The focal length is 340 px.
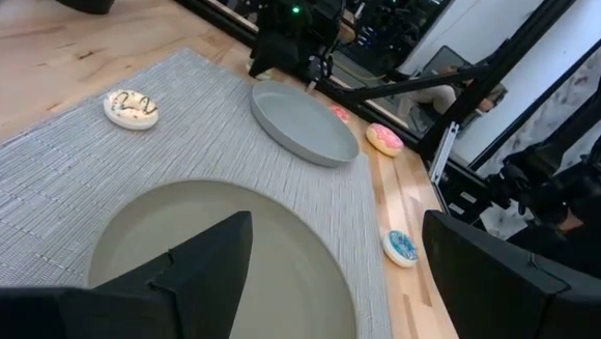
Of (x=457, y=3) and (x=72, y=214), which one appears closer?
(x=72, y=214)

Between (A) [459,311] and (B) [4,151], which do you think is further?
(B) [4,151]

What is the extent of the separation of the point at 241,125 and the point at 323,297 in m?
0.258

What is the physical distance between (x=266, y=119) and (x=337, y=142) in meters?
0.156

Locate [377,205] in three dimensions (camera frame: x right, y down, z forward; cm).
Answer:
(11.4, 5.3, 49.2)

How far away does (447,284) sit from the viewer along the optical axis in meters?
0.090

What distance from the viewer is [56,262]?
0.691ft

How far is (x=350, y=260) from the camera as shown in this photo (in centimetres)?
36.4

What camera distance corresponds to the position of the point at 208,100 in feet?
1.508

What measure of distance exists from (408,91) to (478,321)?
2.346 feet

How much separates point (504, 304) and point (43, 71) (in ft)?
1.355

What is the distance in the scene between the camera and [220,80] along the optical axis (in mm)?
527

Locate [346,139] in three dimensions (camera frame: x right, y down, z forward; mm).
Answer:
(81, -52, 583)

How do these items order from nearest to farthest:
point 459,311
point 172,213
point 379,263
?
point 459,311 → point 172,213 → point 379,263

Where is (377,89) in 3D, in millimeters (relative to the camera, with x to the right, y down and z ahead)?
(173, -178, 746)

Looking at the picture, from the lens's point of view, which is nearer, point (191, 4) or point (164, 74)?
point (164, 74)

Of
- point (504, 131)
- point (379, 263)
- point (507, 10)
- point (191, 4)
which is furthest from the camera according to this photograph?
point (507, 10)

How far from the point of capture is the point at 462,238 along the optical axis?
82 millimetres

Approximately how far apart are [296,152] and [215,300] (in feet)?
1.302

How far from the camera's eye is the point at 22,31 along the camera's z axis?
35.9 cm

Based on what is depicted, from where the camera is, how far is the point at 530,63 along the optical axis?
9.460ft

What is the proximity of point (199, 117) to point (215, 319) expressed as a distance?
368mm

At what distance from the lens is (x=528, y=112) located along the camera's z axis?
8.547 feet
